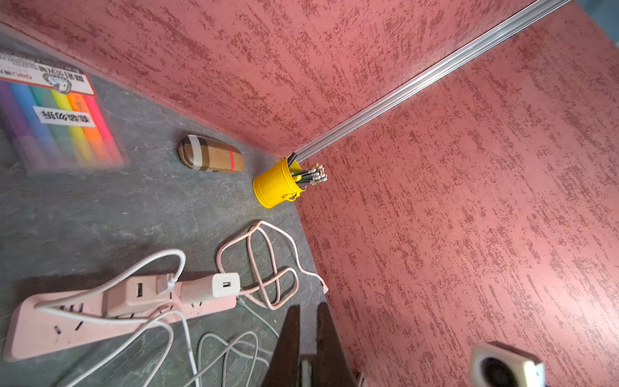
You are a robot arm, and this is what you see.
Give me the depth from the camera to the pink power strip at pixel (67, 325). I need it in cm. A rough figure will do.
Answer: 19 cm
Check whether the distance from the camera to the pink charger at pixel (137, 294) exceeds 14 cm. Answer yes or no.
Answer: Yes
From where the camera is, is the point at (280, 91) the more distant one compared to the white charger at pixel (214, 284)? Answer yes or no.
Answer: Yes
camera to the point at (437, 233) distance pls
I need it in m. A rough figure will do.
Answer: 0.66 m
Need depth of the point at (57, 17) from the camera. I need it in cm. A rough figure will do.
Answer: 29 cm
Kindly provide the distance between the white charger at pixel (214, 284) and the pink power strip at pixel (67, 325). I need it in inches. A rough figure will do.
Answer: 5 in
